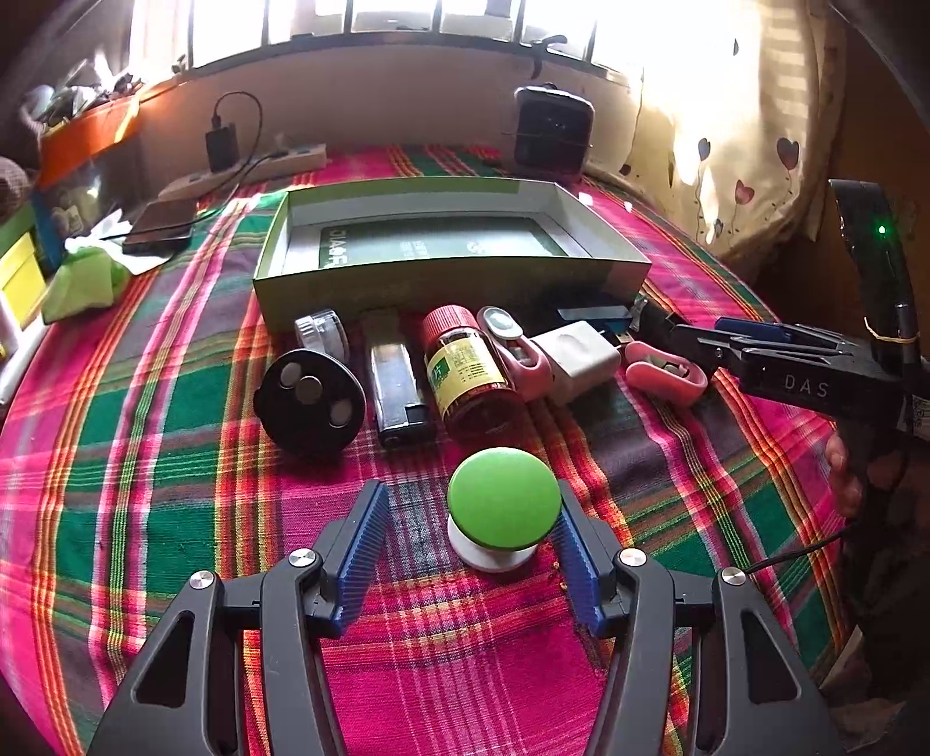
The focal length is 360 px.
**Question:** The white power strip at column 301, row 159 or the round disc at column 505, row 497, which one's closer?
**Answer:** The round disc

**Question:** Any idea how wide the round disc at column 505, row 497 is?
**Answer:** Approximately 3.4 centimetres

**Question:** I want to know how far the box at column 424, row 242 is from the camera.
**Answer:** Approximately 24.9 centimetres

